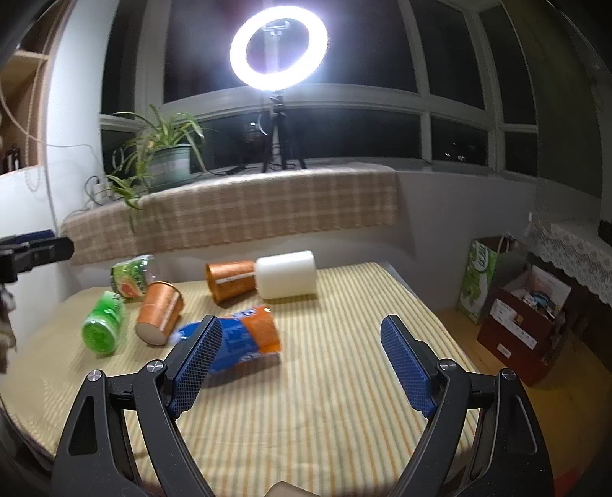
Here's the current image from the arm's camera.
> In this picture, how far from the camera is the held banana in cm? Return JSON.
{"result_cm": null}
> how far between the surface at (x=412, y=252) and the surface at (x=332, y=189)
Report lengths in cm. Return JSON.
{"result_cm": 27.0}
> depth from camera for the surface at (x=265, y=371)
Report lengths in cm. Return JSON.
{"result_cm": 25.0}
> Depth of the table at (x=325, y=401) from the viewer in cm? Return JSON.
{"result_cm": 20.7}
> Locate a white cylinder with one point. Return JSON.
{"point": [287, 274]}
